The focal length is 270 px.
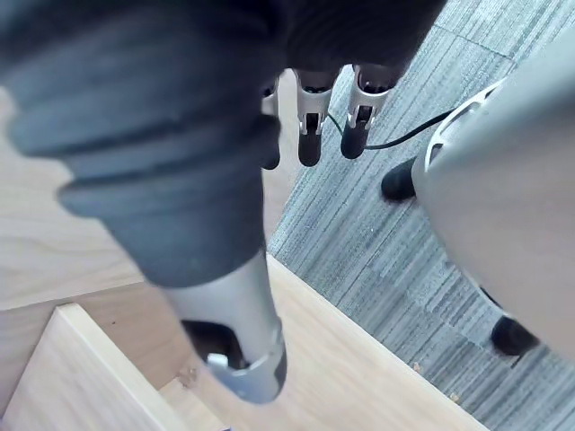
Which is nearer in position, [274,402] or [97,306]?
[97,306]

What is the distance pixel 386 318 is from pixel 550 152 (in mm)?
531

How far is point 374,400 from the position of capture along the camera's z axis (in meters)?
0.518

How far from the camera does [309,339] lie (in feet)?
1.847

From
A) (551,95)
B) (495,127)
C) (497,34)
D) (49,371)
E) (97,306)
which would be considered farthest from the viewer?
(497,34)

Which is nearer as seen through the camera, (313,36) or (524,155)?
(313,36)

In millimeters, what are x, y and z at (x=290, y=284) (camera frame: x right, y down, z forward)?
(27, 131, 609)

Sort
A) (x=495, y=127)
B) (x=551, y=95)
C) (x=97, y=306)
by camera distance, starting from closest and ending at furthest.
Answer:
(x=551, y=95)
(x=495, y=127)
(x=97, y=306)

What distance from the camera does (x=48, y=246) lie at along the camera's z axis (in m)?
0.203

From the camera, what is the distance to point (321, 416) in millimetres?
545

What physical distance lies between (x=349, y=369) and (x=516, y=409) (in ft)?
1.052

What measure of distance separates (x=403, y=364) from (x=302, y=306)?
0.776ft

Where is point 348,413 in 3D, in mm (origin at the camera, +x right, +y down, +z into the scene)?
(136, 367, 531)

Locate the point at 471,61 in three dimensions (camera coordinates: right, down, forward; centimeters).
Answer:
(38.7, -33.0, 54.0)

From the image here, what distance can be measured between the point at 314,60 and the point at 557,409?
76.0 centimetres

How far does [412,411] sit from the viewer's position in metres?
0.500

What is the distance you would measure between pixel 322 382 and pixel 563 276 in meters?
0.499

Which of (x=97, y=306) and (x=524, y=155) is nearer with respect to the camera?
(x=524, y=155)

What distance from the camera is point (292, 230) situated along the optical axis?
0.653 m

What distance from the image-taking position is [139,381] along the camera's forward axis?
21.2cm

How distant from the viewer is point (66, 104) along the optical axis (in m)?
0.038

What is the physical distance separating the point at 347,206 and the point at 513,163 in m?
0.481

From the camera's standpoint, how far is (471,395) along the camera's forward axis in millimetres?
528
